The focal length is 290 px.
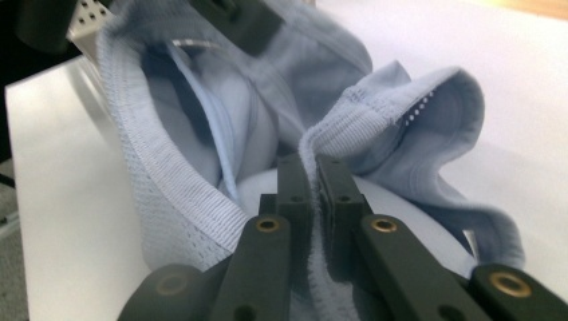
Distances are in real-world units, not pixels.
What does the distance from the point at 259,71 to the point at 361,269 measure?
120mm

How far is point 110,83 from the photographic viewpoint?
11.0 centimetres

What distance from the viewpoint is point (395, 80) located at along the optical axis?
14.6 centimetres

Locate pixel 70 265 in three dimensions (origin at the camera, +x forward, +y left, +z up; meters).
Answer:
(0.198, 0.146, -0.072)

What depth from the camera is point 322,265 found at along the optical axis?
0.082m

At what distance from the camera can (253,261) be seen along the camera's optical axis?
0.189 ft

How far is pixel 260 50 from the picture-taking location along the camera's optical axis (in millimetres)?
123

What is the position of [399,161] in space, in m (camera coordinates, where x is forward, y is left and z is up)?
(0.162, -0.065, -0.001)

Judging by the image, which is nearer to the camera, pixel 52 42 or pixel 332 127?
pixel 332 127

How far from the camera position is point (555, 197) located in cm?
17.6

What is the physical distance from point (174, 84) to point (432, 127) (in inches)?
5.31

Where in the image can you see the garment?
[201, 121]

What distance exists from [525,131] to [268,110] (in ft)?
0.624

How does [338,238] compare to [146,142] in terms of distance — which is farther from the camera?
[146,142]

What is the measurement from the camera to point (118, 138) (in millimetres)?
277

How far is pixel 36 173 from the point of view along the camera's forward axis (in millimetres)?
264

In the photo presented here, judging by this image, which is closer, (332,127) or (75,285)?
(332,127)

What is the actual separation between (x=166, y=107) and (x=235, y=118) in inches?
1.32
